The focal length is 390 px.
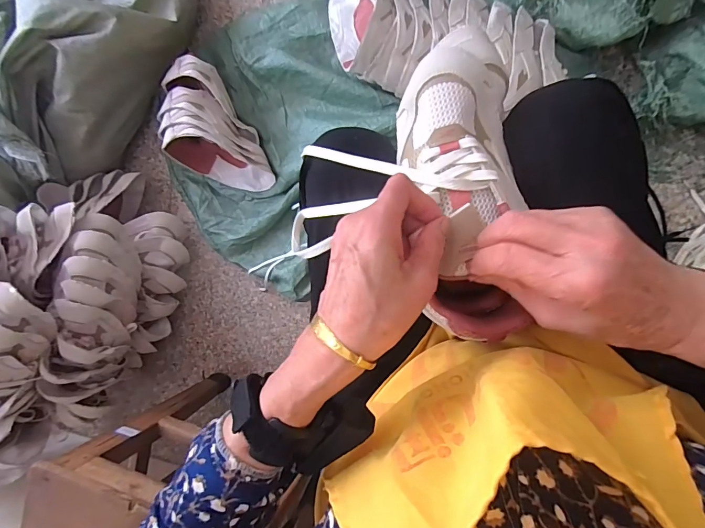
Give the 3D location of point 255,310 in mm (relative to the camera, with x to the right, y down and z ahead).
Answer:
(-228, 111, 919)

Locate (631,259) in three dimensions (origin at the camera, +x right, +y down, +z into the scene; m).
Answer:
(0.154, -0.002, 0.215)

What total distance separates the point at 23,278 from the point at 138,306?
0.212 metres

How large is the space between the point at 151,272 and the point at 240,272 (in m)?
0.201

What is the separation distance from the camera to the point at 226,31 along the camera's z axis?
0.894 metres

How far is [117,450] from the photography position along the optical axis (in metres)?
0.614

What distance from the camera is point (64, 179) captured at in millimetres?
941

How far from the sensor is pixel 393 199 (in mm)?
255

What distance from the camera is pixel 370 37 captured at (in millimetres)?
688

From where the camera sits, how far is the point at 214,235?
912 mm

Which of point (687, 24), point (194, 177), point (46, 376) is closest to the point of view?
point (687, 24)

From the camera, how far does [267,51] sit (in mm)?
844

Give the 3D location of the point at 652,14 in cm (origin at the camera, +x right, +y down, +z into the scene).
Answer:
(45.8, -38.1, 59.4)

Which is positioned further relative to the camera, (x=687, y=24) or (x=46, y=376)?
(x=46, y=376)

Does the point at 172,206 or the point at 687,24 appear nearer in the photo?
the point at 687,24

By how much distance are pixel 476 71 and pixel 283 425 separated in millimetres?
322

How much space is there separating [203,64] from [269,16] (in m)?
0.191

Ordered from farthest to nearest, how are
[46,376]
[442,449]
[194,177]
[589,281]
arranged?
[194,177]
[46,376]
[442,449]
[589,281]

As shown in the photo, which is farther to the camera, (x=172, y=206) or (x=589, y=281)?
(x=172, y=206)

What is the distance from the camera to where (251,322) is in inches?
36.54

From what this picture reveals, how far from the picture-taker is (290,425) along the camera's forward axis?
25.2 centimetres

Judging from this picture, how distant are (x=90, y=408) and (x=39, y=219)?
41.1cm

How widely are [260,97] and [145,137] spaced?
1.199ft
